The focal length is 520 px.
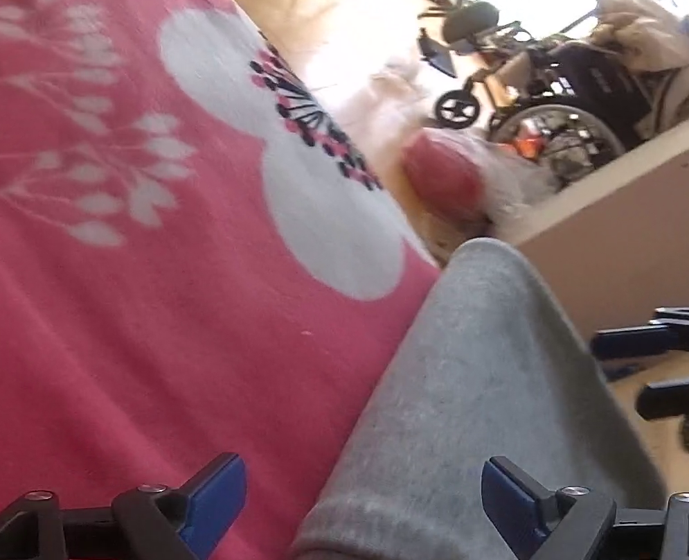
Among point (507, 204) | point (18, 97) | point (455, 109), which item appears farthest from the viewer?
point (455, 109)

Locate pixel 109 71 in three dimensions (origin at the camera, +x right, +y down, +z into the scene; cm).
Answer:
(-9.4, -8.6, 18.3)

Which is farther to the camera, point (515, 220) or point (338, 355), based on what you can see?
point (515, 220)

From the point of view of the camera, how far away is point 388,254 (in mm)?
263

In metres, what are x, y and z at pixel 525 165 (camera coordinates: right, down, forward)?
(0.495, -0.325, 1.363)

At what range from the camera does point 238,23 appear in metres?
0.266

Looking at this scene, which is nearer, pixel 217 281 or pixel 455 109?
pixel 217 281

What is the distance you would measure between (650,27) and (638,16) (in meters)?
0.062

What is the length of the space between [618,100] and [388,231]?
1280 millimetres

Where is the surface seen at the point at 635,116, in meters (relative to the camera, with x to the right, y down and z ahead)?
(0.770, -0.461, 1.197)

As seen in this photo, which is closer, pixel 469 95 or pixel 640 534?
pixel 640 534

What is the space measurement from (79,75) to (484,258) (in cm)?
21.3

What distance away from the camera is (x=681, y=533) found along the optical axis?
0.214 ft

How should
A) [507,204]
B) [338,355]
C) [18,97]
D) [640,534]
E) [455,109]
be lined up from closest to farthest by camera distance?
[640,534]
[18,97]
[338,355]
[507,204]
[455,109]

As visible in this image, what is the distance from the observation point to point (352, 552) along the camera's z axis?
0.428 ft

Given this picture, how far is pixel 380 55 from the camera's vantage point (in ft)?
5.351

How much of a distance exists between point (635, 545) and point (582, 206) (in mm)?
1128

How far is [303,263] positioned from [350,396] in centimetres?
5.7

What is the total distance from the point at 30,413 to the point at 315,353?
108mm

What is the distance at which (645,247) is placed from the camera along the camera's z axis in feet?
3.345

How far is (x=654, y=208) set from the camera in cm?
97.8

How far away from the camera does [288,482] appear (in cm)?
16.2

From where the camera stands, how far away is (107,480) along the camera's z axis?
12.1 cm
